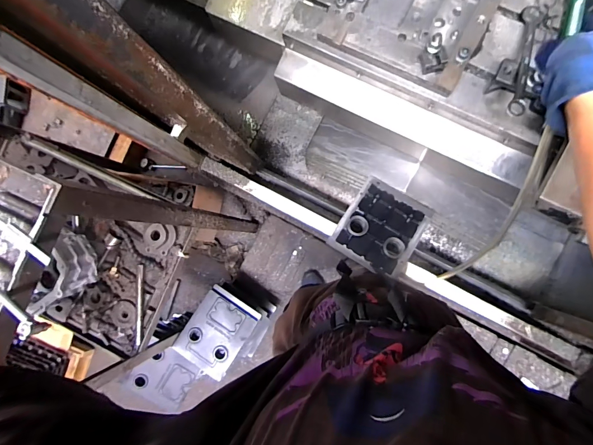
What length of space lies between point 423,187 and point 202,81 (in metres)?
0.878

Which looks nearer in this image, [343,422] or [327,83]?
[343,422]

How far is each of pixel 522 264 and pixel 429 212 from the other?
39.2 cm

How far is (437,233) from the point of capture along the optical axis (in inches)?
44.17

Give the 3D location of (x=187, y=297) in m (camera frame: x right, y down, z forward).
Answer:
(-0.520, 0.359, 1.617)

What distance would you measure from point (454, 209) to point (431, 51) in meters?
0.453

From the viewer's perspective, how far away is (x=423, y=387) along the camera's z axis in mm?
275

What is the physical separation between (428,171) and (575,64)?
0.556 metres

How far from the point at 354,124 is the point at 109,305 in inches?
36.39

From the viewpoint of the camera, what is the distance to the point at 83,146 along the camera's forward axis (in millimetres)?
1614

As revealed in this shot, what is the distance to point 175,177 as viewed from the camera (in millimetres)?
1756

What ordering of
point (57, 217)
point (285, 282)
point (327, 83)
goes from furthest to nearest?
point (285, 282), point (327, 83), point (57, 217)

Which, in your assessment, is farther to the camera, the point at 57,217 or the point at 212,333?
the point at 212,333

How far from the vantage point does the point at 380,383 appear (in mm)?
300

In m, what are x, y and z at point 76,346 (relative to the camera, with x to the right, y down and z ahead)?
(-1.048, 0.592, 1.617)

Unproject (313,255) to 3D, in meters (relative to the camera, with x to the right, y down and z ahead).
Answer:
(0.071, 0.138, 1.401)

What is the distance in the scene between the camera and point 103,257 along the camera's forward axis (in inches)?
40.42

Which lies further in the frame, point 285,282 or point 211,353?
point 285,282

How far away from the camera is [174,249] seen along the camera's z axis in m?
1.008

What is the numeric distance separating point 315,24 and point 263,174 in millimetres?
445

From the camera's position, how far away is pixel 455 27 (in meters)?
0.729

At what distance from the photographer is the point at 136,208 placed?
0.698 meters

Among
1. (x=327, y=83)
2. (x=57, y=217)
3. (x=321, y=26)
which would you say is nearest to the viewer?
(x=57, y=217)
